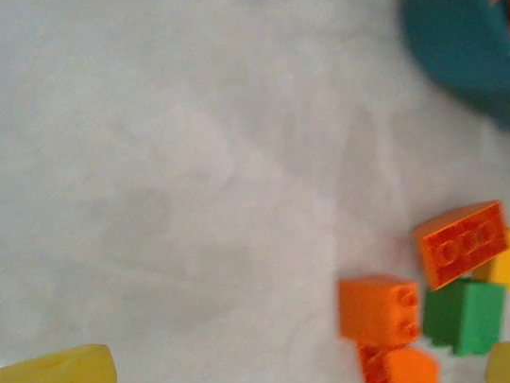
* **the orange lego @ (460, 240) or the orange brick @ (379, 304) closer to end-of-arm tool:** the orange brick
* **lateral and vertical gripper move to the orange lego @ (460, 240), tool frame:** right: 10 cm and down: 3 cm
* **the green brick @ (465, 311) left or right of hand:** right
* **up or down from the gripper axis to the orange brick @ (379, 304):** down
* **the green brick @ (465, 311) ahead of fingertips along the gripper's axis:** 9 cm
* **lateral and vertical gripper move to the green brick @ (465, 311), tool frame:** right: 9 cm and down: 6 cm
